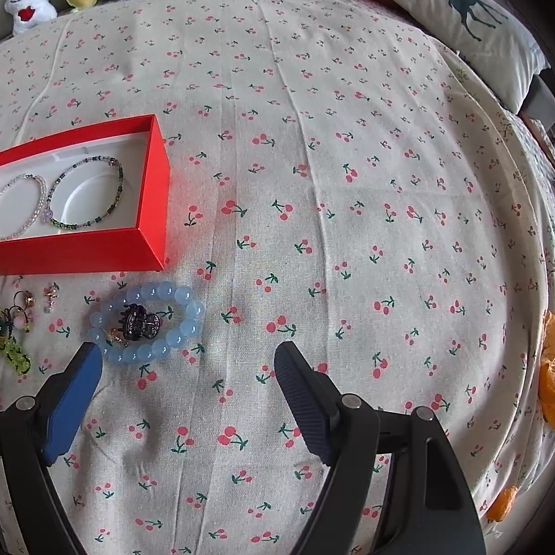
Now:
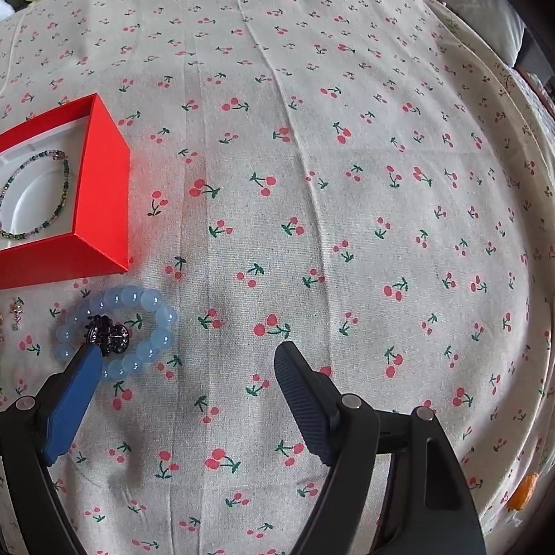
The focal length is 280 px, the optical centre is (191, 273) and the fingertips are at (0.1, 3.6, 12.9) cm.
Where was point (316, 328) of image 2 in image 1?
[317, 330]
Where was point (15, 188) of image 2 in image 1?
[67, 183]
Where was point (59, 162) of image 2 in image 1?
[114, 168]
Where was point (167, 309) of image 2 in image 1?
[196, 304]
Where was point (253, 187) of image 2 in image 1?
[274, 212]
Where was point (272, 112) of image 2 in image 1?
[293, 150]
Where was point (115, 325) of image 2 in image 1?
[148, 314]
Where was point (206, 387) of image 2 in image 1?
[223, 372]
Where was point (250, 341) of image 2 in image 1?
[263, 336]
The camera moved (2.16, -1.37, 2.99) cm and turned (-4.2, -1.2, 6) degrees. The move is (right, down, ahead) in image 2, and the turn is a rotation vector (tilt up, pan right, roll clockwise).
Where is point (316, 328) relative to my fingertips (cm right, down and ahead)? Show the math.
In image 1: (317, 330)
Lens distortion: significant, but it mostly cancels in the depth
Corrected for the turn = (317, 330) rotated by (4.2, 1.2, -6) degrees = (327, 296)
Parallax in y = 296 - 328 = -32 px
Pixels from centre = 296 - 273 = 23 px
Depth = (focal length * move down - pixels from centre * move ahead) / parallax = (280 * (-1.37) - 23 * 2.99) / (-32) = (-383.6 - 68.77) / (-32) = -452.37 / (-32) = 14.1 cm
Right of the camera ~ 7.0 cm
Down from the camera ~ 3.0 cm
Offset = (right, down, depth) - fingertips = (7.0, 3.0, 14.1) - (0.1, 3.6, 12.9) = (6.9, -0.6, 1.2) cm
Between the fingers? no
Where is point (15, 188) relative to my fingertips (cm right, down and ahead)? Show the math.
In image 1: (67, 183)
Lens distortion: too large to triangulate
Depth by eye ~ 14.5 cm
Right of the camera ~ -11.0 cm
Down from the camera ~ -5.4 cm
Offset = (right, down, depth) - fingertips = (-11.0, -5.4, 14.5) - (0.1, 3.6, 12.9) = (-11.1, -9.0, 1.6) cm
Between the fingers? no
